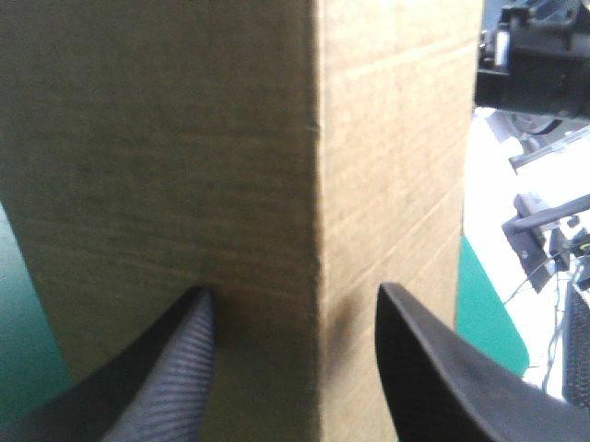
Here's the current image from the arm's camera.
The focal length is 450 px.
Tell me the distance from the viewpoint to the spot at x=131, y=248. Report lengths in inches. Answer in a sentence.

I'd say 5.0 in.

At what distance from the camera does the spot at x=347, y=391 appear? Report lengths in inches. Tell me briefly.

Roughly 5.1 in from the viewpoint.

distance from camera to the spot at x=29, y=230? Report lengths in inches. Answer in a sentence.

The depth is 5.8 in.

